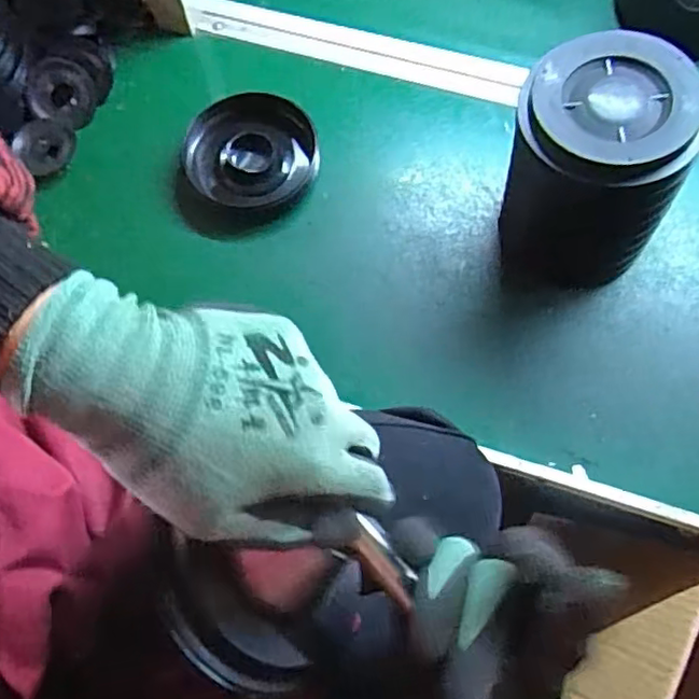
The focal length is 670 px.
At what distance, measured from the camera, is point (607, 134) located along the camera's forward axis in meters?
0.432

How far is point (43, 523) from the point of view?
15.06 inches

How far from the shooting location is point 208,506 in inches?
9.95

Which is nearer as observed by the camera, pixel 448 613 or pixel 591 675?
pixel 448 613

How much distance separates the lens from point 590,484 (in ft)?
1.692

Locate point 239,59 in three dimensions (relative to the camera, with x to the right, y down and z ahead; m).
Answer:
(-0.109, -0.287, 0.660)

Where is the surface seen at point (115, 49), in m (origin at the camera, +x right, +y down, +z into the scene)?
(-0.226, -0.290, 0.641)

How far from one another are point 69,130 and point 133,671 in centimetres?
48.2

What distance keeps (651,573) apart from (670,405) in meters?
0.137

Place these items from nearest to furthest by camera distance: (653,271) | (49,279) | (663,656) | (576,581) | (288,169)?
1. (49,279)
2. (576,581)
3. (663,656)
4. (653,271)
5. (288,169)

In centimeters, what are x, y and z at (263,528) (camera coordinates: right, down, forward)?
(-3.5, 7.2, 26.9)

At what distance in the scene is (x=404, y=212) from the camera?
23.39 inches

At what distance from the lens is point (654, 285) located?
0.565 metres

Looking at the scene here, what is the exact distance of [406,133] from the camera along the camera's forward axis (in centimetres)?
62.6

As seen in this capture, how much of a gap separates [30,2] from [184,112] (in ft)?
0.578

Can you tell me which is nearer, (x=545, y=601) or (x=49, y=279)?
(x=49, y=279)

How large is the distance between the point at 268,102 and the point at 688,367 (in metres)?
0.430

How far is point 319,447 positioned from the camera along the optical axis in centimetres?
26.4

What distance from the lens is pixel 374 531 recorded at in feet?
1.018

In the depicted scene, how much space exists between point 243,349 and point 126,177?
43.2 cm

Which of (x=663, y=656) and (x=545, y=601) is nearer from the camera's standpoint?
(x=545, y=601)

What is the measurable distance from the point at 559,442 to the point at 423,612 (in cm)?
27.6

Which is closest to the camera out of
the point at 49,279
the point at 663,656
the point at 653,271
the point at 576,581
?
the point at 49,279
